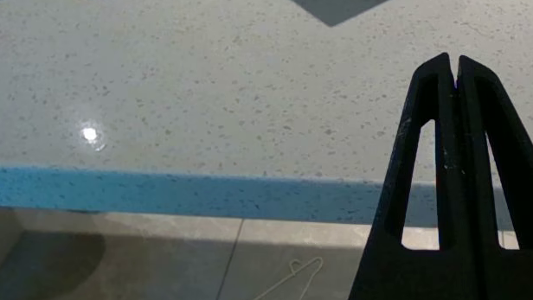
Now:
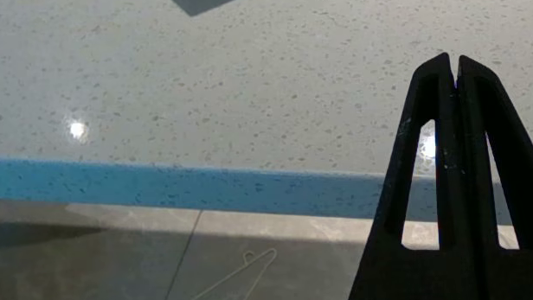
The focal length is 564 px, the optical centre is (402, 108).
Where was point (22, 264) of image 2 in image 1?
[67, 274]
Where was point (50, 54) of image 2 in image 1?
[198, 65]
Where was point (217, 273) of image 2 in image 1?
[265, 282]
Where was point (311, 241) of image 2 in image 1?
[357, 249]
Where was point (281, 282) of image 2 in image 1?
[330, 291]
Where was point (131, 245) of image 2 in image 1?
[176, 254]
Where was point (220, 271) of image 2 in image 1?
[267, 280]
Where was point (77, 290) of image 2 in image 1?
out of view
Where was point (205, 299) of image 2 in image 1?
out of view
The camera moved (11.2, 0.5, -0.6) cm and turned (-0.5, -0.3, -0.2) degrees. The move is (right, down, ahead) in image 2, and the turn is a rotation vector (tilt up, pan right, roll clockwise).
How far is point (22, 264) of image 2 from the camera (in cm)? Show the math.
In image 1: (67, 274)
Lens distortion: small
With the camera's turn undone = (67, 274) rotated by (0.5, 0.3, 0.2) degrees = (71, 267)
Shift in x = 71 - 22 = 49 px
Pixels from centre = 71 - 402 = -331 px
Depth = (focal length * move right - pixels from centre * move ahead) / shift = (564 * 11.2 - (-331) * (-0.6)) / 49 = (6316.8 - 198.6) / 49 = 6118.2 / 49 = 124.9 cm
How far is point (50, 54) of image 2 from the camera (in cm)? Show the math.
In image 1: (198, 65)
Lens distortion: small
With the camera's turn undone = (198, 65) rotated by (0.5, 0.3, 0.2) degrees = (201, 59)
Shift in x = 201 - 50 = 151 px
Pixels from centre = 201 - 402 = -201 px
Depth = (focal length * move right - pixels from centre * move ahead) / shift = (564 * 11.2 - (-201) * (-0.6)) / 151 = (6316.8 - 120.6) / 151 = 6196.2 / 151 = 41.0 cm
